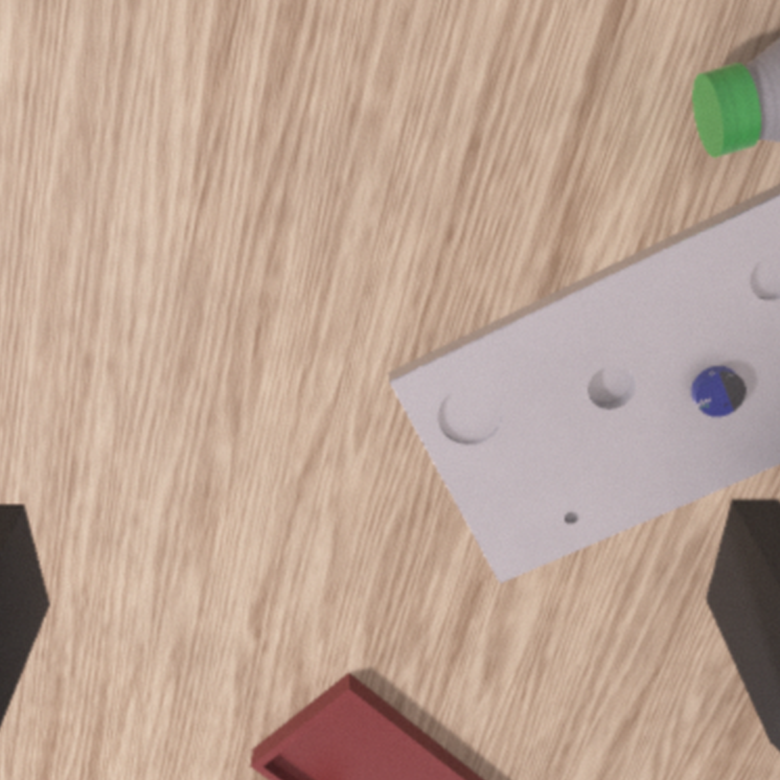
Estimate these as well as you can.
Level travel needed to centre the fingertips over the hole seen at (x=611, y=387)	12.4 centimetres
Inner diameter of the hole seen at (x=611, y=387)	2.0 centimetres
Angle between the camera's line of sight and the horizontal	67 degrees
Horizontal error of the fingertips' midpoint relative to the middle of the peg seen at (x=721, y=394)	16.3 centimetres
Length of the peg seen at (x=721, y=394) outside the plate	0.7 centimetres
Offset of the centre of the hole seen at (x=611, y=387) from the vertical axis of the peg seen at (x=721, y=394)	4.4 centimetres
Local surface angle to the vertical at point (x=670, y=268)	90 degrees
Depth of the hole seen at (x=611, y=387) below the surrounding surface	0.8 centimetres
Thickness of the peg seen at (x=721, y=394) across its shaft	2.1 centimetres
